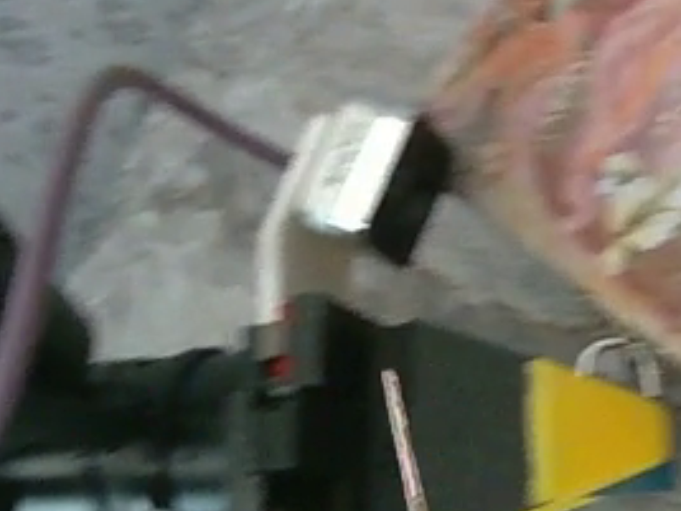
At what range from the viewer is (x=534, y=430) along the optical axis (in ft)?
0.742

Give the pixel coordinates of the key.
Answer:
[407, 461]

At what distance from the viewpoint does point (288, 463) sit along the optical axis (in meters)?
0.227

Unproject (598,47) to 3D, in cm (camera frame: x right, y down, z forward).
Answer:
(7.1, -5.7, 26.7)

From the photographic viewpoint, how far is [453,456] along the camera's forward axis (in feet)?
0.765

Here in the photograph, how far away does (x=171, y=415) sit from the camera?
0.850 ft

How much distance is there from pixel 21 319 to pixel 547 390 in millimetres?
121

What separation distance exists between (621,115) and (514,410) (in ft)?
0.274

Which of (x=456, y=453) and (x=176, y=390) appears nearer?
(x=456, y=453)

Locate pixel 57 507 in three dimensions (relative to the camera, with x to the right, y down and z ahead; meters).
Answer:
(-0.071, 0.063, 0.259)

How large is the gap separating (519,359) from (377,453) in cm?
4.2

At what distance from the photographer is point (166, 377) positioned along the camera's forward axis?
26.7 centimetres

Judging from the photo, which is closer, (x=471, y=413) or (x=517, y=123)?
(x=471, y=413)

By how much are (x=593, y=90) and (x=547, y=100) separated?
15mm

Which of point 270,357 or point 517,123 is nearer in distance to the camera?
point 270,357

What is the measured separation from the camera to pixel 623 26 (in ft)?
0.858

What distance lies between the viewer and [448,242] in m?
0.436

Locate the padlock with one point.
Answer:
(631, 367)

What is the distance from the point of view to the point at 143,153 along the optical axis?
0.770 m
